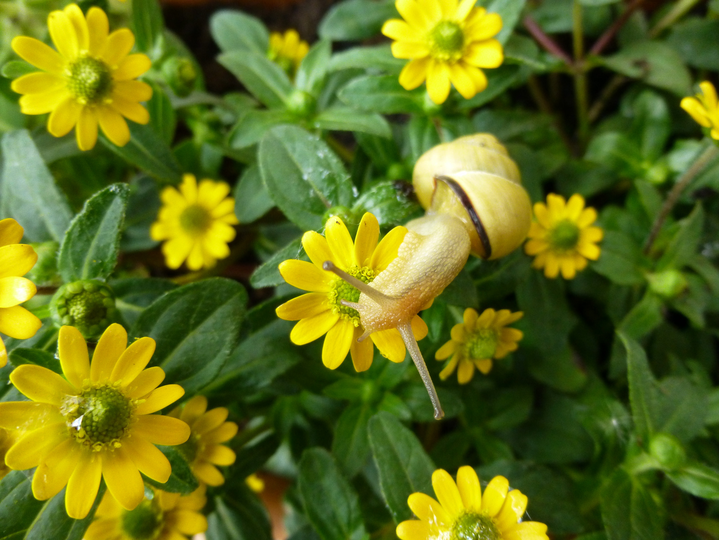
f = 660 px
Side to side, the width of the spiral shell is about 2.0 cm.
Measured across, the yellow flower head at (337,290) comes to 2.1 cm.
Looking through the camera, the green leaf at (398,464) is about 10.5 cm away.
